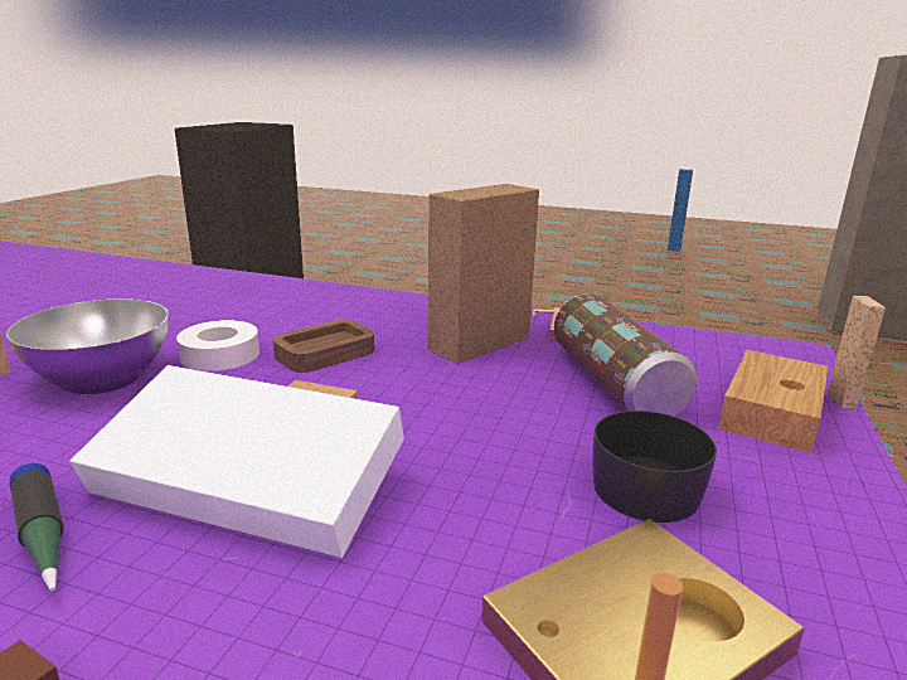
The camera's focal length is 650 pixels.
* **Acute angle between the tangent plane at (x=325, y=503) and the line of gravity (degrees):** 74
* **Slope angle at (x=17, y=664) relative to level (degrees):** 0
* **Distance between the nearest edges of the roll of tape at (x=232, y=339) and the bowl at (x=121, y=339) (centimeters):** 1.3
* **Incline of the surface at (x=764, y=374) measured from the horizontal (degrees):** 0
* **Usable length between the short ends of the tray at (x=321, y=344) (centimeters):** 6.1
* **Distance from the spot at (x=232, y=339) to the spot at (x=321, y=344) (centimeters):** 7.1
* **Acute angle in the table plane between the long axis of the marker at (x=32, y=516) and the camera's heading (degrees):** 36
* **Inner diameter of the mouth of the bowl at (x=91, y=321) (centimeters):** 10.2
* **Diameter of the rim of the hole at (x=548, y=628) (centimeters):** 0.9
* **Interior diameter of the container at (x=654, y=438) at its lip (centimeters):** 6.3
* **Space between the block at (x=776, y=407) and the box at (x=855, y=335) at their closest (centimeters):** 0.7
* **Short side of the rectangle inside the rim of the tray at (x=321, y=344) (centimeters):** 3.5
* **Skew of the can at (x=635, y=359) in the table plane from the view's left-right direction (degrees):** 76
